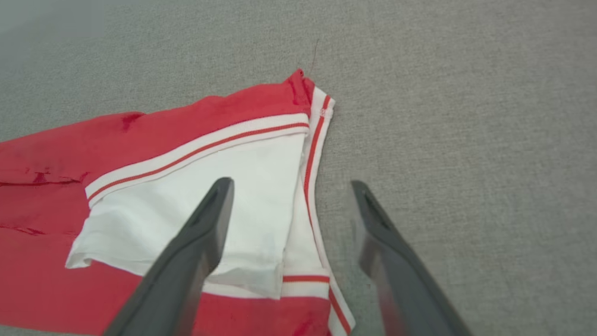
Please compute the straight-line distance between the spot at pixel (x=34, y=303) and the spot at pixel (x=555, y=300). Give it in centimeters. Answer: I get 33.2 centimeters.
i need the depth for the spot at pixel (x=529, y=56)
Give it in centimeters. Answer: The depth is 19.8 centimeters.
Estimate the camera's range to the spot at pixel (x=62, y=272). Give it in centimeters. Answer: The depth is 20.2 centimeters.
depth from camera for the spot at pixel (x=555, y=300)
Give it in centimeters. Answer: Somewhere near 14.6 centimeters.
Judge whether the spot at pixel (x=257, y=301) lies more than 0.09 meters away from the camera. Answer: Yes.
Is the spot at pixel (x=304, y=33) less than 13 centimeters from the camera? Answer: No.
